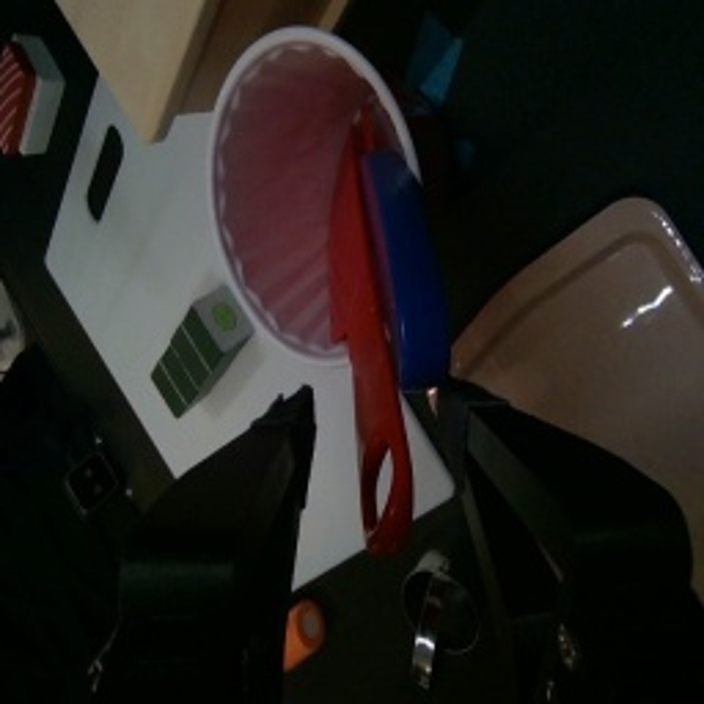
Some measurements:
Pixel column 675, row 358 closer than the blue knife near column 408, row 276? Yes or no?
no
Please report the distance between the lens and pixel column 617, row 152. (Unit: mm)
214
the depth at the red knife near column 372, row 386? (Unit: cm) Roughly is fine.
14
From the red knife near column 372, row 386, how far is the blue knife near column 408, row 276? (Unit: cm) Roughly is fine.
3
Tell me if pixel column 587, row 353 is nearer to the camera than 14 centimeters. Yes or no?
no
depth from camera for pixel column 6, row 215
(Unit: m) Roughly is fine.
0.48
